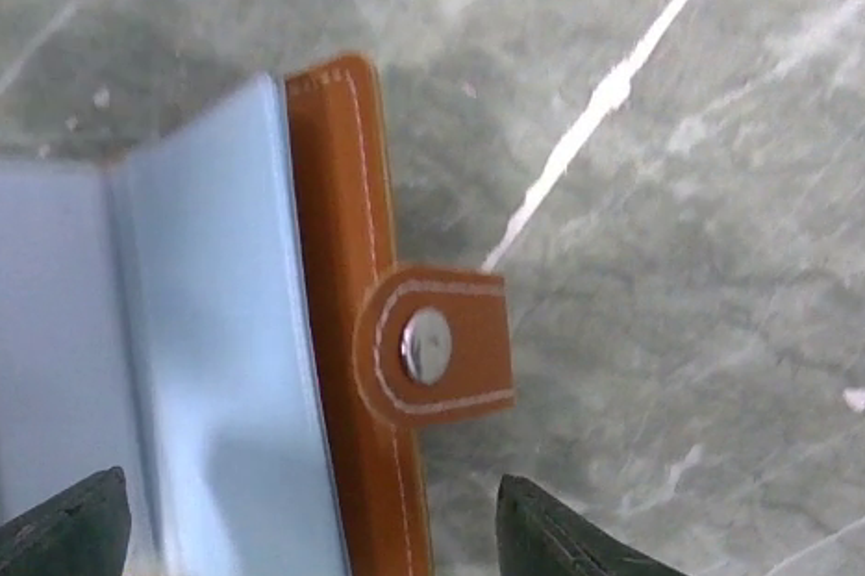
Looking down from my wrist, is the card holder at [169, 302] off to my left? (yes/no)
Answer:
yes
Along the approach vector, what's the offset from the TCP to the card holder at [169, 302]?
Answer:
3.6 cm
